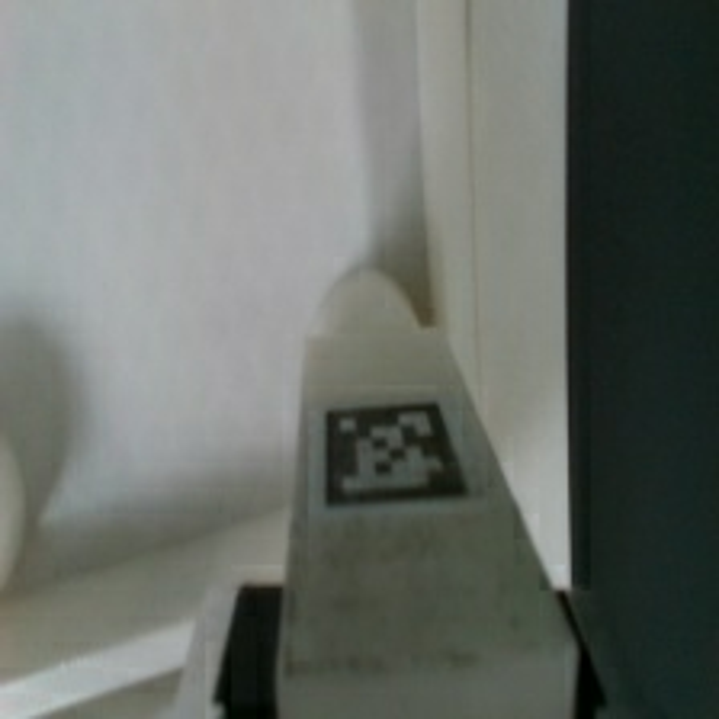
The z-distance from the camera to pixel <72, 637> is 4.8 inches.
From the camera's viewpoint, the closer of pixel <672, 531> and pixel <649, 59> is pixel <649, 59>.
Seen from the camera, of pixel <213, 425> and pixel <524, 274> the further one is pixel <213, 425>.
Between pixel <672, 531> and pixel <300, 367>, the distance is 4.5 inches.
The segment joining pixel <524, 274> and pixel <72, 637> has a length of 4.6 inches.
